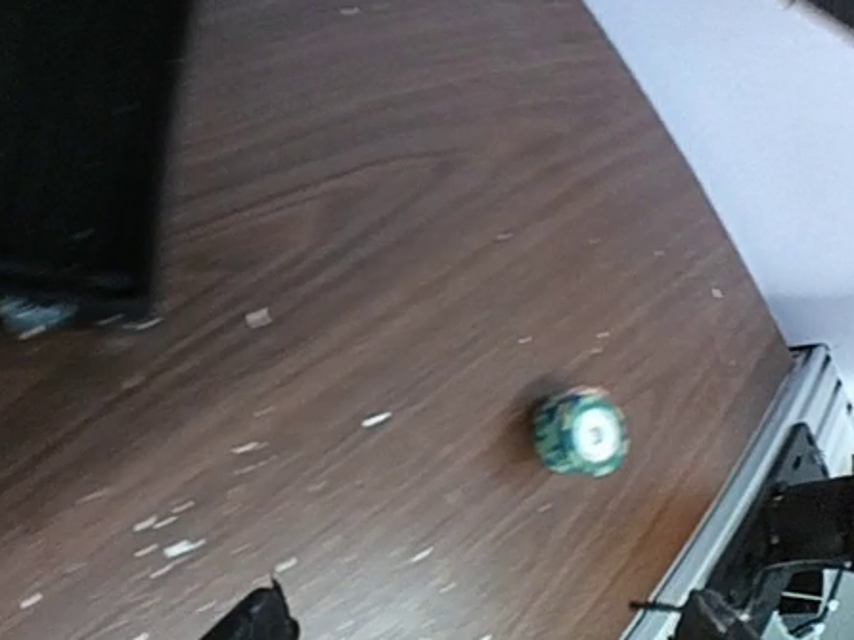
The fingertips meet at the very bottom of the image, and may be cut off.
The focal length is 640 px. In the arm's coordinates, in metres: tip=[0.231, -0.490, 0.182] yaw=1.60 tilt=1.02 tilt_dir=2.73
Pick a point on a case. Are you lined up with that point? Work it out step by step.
Case: pixel (31, 230)
Spot straight below the gripper: (230, 586)
Error right in the picture ≈ -0.102 m
Error up in the picture ≈ 0.112 m
Picture right, in the arm's axes = (cos(yaw), sin(yaw)) = (cos(1.60), sin(1.60)) = (-0.029, 1.000)
Picture up, in the arm's axes = (-sin(yaw), cos(yaw)) = (-1.000, -0.029)
Move = error right × picture right + error up × picture up = -0.102 × (-0.029, 1.000) + 0.112 × (-1.000, -0.029) = (-0.109, -0.105) m
New position = tip + move = (0.231, -0.490) + (-0.109, -0.105) = (0.122, -0.595) m
Length of the move = √((-0.109)² + (-0.105)²) = 0.151 m
Lined up (within 0.02 m)? 0.151 ≥ 0.02, so no
